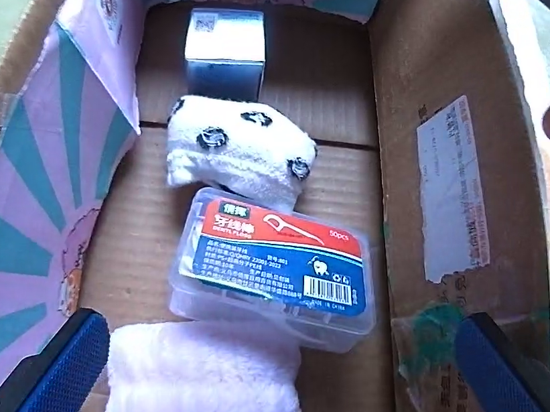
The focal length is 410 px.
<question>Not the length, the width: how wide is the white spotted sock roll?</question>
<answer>41 mm or so.</answer>
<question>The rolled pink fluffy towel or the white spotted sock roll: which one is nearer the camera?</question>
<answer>The rolled pink fluffy towel is closer.</answer>
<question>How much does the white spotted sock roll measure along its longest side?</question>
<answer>Estimated 66 mm.</answer>
